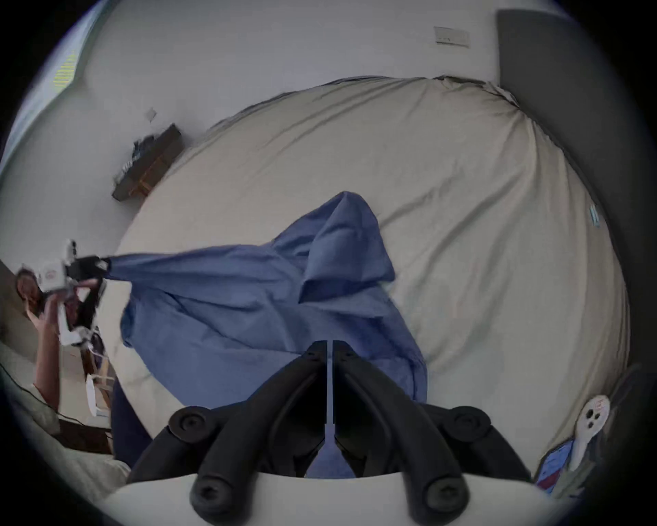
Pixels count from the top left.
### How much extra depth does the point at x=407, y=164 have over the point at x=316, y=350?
8.4 in

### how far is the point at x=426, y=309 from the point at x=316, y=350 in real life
6.1 in

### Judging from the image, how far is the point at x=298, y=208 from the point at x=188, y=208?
16.0 in

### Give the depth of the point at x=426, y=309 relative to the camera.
7.7 in

